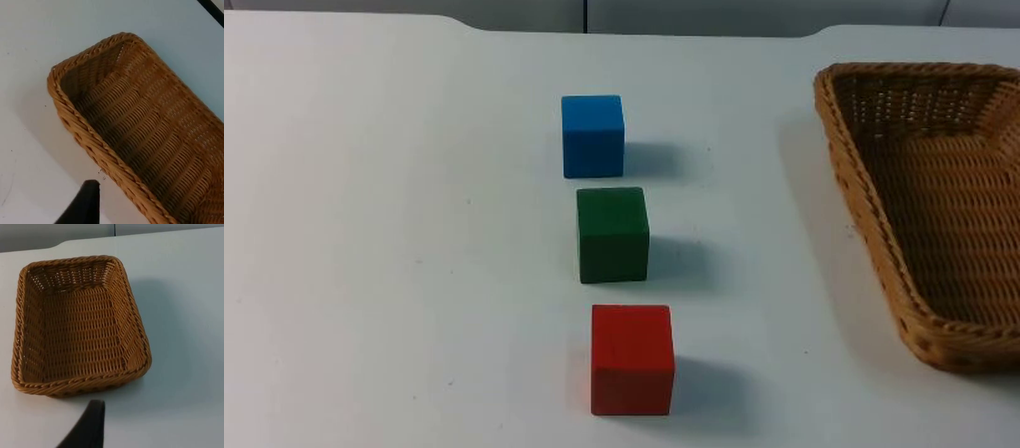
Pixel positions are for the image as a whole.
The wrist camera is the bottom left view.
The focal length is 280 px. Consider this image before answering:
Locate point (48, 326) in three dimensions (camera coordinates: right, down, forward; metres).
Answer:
(-0.119, -0.018, 0.537)

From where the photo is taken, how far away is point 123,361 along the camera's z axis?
47.6 centimetres

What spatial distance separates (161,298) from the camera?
586mm

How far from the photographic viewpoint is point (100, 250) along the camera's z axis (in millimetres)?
714

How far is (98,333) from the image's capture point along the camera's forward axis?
0.521 metres

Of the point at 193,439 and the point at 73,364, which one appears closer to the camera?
the point at 193,439

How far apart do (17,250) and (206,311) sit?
1.784 ft

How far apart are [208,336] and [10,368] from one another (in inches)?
13.81

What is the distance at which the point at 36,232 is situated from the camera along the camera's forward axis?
76.9cm

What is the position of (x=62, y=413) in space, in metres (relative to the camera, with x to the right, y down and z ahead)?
(-0.073, 0.116, 0.422)

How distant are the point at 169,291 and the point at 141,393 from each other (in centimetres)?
25.3

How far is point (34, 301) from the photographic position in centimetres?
54.2

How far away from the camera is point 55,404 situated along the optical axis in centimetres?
43.2

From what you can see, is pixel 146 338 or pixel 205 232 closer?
pixel 146 338

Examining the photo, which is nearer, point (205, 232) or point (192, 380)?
point (192, 380)

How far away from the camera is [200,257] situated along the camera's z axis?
678 mm

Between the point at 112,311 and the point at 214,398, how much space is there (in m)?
0.246
